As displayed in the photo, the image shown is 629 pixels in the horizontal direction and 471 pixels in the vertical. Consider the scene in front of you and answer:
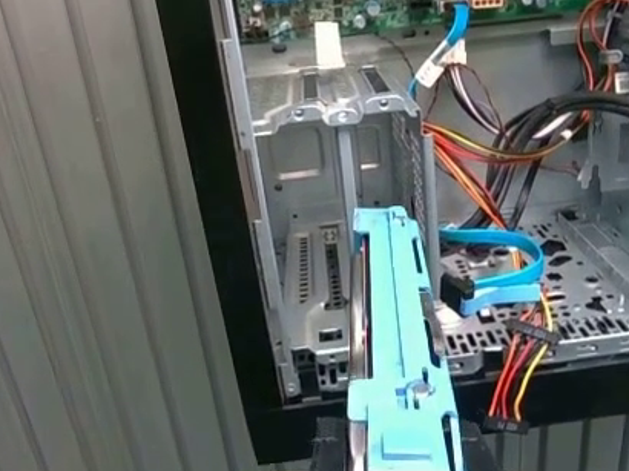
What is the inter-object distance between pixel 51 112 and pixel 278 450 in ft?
0.88

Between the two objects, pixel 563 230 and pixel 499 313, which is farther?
pixel 563 230

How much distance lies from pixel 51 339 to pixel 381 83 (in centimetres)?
33.9

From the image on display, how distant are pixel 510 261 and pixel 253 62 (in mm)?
208

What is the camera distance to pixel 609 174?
37.3cm

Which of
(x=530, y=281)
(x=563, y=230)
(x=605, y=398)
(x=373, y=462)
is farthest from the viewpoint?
(x=563, y=230)

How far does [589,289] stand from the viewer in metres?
0.35

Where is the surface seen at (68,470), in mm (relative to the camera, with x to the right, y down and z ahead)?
(-208, 199, 534)

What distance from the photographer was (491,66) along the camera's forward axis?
0.40m

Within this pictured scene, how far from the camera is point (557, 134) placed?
1.195ft

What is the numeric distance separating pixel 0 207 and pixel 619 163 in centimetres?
42.0

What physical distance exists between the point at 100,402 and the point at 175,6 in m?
0.38

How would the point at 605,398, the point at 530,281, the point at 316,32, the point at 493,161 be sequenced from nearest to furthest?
the point at 530,281 → the point at 605,398 → the point at 316,32 → the point at 493,161

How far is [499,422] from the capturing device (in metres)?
0.29

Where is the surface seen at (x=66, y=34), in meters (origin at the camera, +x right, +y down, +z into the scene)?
(-0.158, -0.129, 0.392)

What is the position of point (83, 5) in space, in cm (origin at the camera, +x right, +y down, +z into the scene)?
(-14.5, -14.5, 38.5)

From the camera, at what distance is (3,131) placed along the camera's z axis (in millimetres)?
417

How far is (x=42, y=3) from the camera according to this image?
0.39m

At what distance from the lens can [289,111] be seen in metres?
0.26

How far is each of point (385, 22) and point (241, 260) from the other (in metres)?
0.20

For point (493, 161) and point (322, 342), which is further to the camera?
point (493, 161)

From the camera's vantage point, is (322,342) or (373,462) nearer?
(373,462)

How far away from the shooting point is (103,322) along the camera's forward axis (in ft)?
1.57
